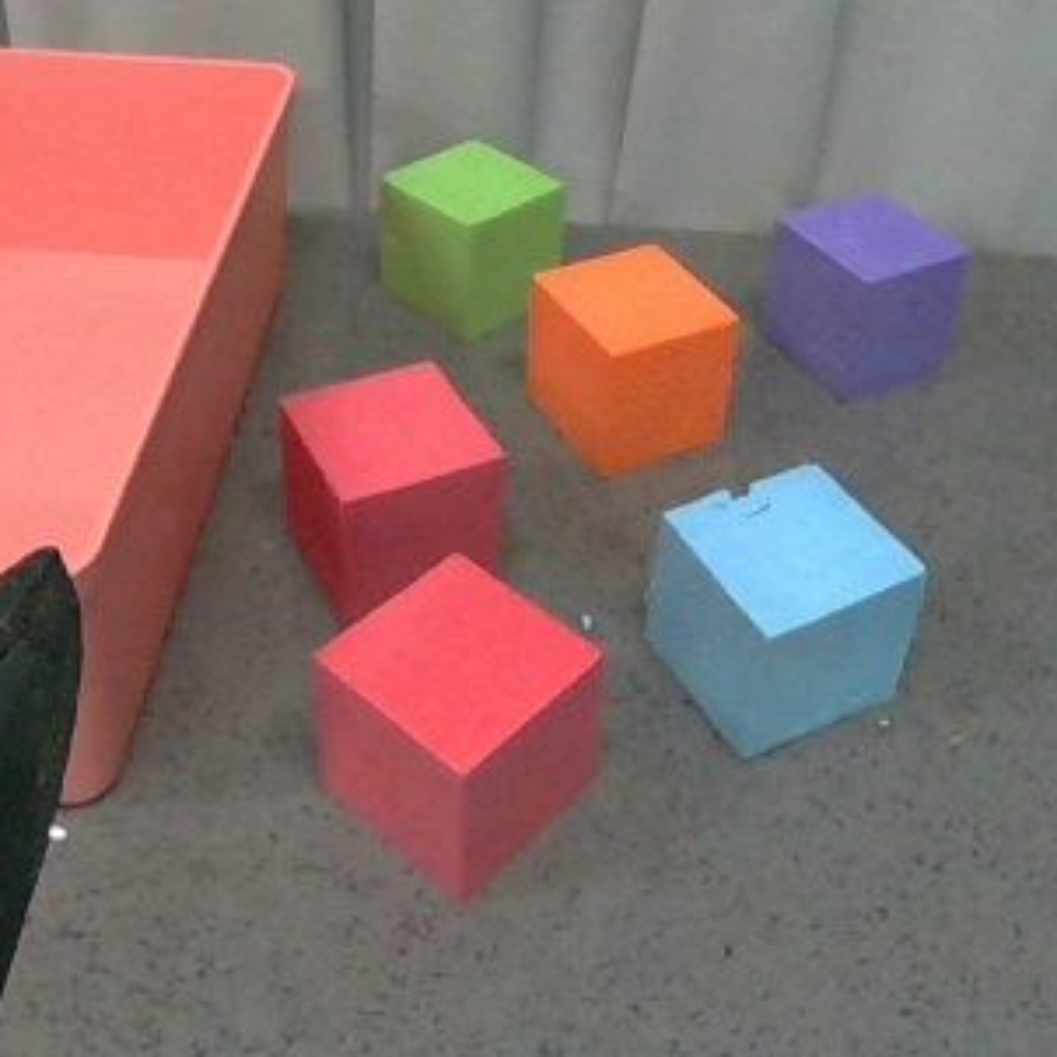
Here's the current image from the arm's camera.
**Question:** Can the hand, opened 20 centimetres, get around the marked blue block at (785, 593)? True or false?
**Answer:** true

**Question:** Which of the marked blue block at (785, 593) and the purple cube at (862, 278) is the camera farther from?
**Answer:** the purple cube

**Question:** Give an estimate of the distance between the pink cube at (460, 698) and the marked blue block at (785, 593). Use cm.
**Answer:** 11 centimetres

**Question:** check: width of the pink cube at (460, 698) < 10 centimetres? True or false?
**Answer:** true

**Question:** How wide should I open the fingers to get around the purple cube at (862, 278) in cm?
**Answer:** 8 centimetres

